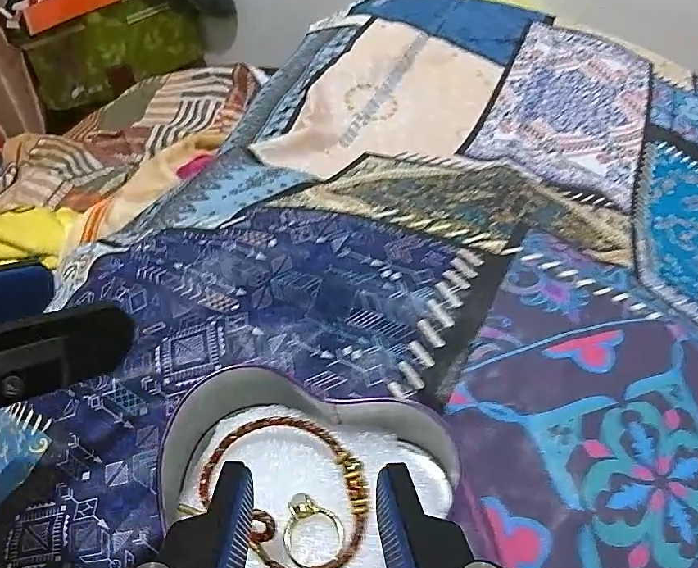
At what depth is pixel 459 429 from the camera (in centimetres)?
18.5

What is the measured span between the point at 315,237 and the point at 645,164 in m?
0.382

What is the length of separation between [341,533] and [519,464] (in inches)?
2.83

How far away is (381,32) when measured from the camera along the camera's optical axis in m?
0.549

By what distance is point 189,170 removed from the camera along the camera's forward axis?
532 millimetres

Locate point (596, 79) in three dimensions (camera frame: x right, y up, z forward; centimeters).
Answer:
(29.5, 25.2, 52.0)

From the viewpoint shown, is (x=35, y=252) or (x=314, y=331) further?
(x=35, y=252)

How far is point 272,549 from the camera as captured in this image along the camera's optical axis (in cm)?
13.9

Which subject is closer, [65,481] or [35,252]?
[65,481]

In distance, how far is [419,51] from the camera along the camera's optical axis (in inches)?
21.32

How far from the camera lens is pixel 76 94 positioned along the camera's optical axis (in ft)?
4.548

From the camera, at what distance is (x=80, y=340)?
0.109m

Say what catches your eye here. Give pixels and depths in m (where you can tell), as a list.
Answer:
- purple heart-shaped tin (410, 424): 0.163 m
- patchwork bedspread (693, 224): 0.397 m
- gold ring (312, 535)
- red-and-gold braided bracelet (279, 429)

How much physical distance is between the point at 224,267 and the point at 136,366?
6.9cm

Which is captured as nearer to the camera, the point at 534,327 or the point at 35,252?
the point at 534,327

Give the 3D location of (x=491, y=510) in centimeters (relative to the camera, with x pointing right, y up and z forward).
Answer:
(5.3, -7.9, 16.4)

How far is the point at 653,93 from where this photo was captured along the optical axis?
49.8 centimetres

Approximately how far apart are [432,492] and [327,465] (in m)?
0.036
